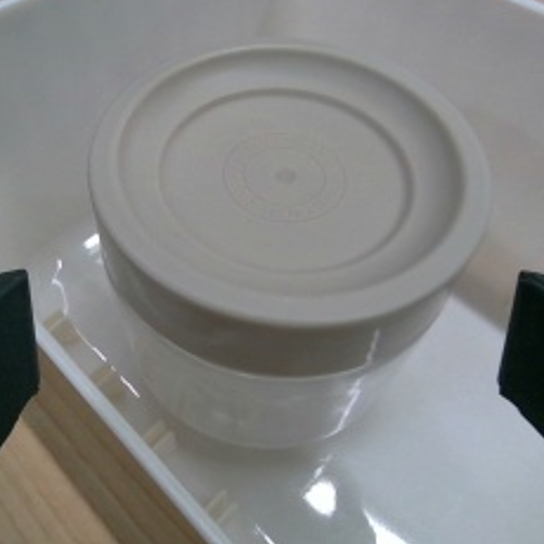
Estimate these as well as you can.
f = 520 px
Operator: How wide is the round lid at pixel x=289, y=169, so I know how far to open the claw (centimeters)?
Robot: roughly 7.5 centimeters
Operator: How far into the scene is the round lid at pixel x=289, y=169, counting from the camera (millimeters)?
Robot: Approximately 108 millimeters.
